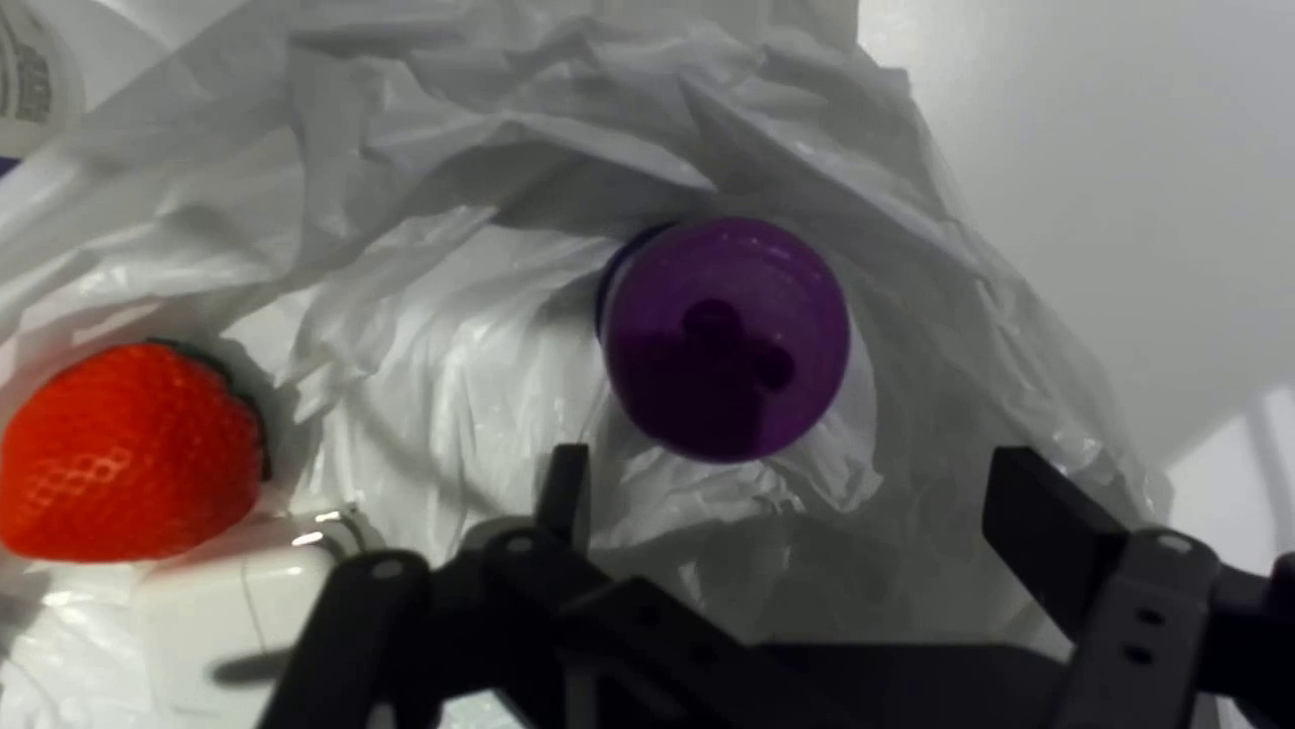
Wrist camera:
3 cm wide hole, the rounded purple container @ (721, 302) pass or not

no

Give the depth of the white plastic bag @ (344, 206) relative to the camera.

Depth: 14.1 cm.

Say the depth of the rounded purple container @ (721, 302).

Maybe 12.7 cm.

